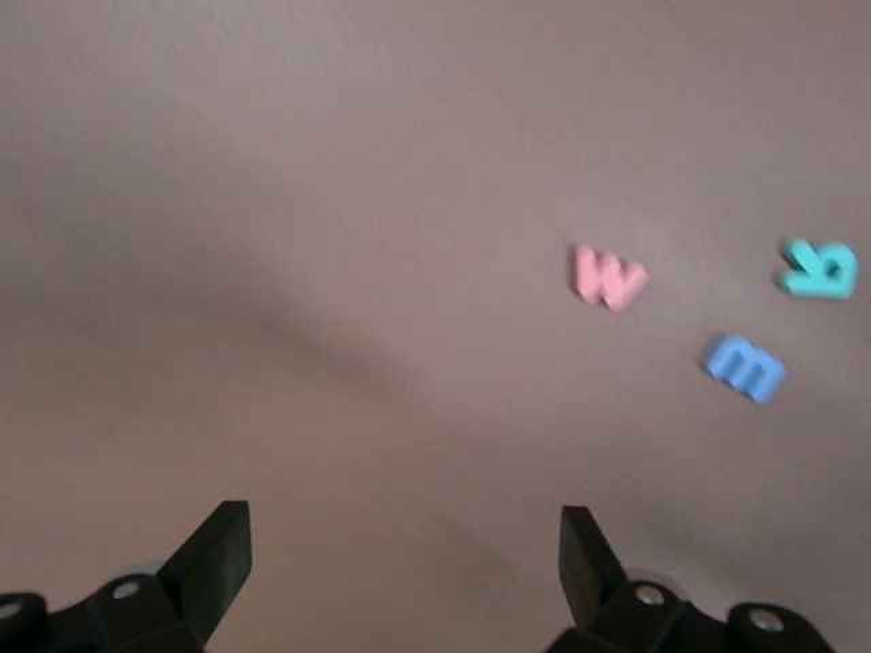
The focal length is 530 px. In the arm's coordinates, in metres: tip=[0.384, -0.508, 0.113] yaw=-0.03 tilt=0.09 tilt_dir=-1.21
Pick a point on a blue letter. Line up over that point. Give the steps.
Blue letter: at (749, 367)
Spot straight below the gripper: (412, 409)
Error right in the picture ≈ 0.178 m
Error up in the picture ≈ 0.020 m
Picture right, in the arm's axes = (cos(yaw), sin(yaw)) = (cos(-0.03), sin(-0.03)) = (1.000, -0.030)
Picture up, in the arm's axes = (-sin(yaw), cos(yaw)) = (0.030, 1.000)
Move = error right · picture right + error up · picture up = 0.178 · (1.000, -0.030) + 0.020 · (0.030, 1.000) = (0.179, 0.015) m
Target = tip + move = (0.384, -0.508) + (0.179, 0.015) = (0.563, -0.493) m
Length of the move = √(0.179² + 0.015²) = 0.180 m
Lined up already (within 0.02 m)? 0.180 ≥ 0.02, so no
